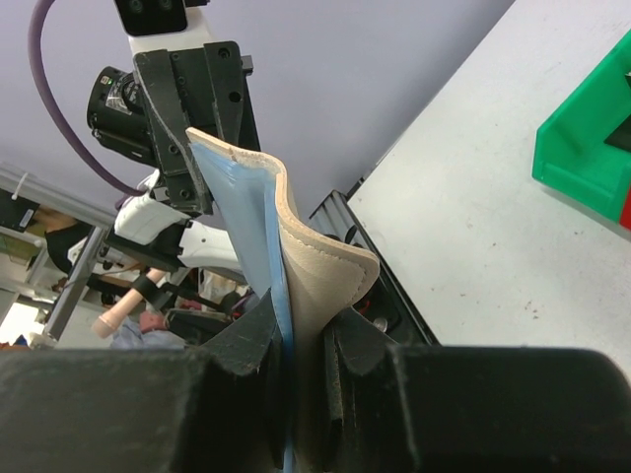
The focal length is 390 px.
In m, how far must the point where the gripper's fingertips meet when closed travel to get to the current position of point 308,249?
0.058

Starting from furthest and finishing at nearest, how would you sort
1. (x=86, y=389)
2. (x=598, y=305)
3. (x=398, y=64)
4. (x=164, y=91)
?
1. (x=398, y=64)
2. (x=598, y=305)
3. (x=164, y=91)
4. (x=86, y=389)

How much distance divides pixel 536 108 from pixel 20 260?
10.189ft

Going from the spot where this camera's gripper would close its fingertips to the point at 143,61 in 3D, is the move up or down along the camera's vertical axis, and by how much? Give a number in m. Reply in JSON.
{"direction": "up", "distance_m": 0.124}

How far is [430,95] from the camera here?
0.780 meters

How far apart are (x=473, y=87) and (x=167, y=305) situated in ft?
2.665

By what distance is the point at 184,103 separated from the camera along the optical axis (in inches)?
9.40

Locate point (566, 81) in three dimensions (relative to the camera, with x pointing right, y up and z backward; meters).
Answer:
(0.353, 0.215, -0.535)

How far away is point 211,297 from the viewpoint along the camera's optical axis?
1032 millimetres

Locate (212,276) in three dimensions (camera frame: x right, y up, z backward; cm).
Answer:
(-26.8, -11.0, -103.1)

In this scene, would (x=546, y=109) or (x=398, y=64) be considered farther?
(x=398, y=64)

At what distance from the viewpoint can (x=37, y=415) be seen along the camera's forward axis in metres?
0.030

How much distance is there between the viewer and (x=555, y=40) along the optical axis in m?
0.579

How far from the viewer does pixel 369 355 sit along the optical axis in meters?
0.074

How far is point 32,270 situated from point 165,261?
8.650 ft

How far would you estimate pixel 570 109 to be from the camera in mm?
434

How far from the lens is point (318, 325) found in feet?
0.335

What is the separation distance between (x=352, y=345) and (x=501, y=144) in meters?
0.592

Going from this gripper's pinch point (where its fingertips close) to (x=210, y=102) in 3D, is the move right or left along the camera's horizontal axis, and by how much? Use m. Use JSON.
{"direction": "left", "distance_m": 0.062}

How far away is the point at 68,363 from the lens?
0.106 ft

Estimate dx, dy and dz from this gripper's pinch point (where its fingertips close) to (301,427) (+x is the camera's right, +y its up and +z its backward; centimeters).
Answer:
(0.0, -3.3, 4.5)

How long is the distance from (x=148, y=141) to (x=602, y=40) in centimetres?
59.3

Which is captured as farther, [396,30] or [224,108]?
[396,30]

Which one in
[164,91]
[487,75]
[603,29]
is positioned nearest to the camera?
[164,91]

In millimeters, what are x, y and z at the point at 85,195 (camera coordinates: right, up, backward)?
(-445, 77, -751)

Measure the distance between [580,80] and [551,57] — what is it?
0.075 metres

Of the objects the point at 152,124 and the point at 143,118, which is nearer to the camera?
the point at 152,124
